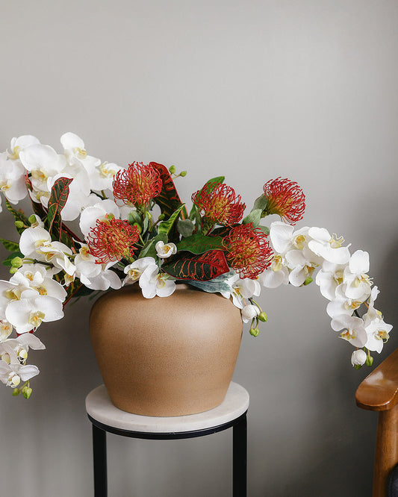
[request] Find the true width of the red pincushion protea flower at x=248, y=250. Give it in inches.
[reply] 3.6 inches
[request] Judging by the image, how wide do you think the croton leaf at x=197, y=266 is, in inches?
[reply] 1.7 inches
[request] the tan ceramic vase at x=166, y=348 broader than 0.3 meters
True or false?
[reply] False
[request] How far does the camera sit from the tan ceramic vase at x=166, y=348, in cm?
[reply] 127.2 centimeters
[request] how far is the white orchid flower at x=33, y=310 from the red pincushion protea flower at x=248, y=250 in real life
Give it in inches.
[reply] 15.1 inches
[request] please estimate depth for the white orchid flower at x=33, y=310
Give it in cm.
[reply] 123.3 centimeters
